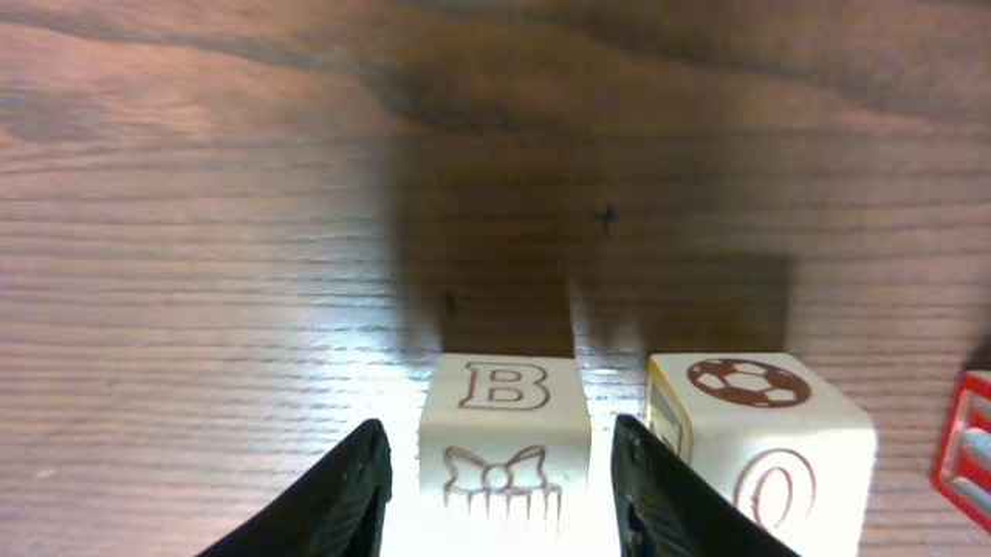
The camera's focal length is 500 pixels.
Relative to my fingers, the block at column 765, row 430 is on my right.
Seen from the camera, the block at column 765, row 430 lies at a depth of 8 cm.
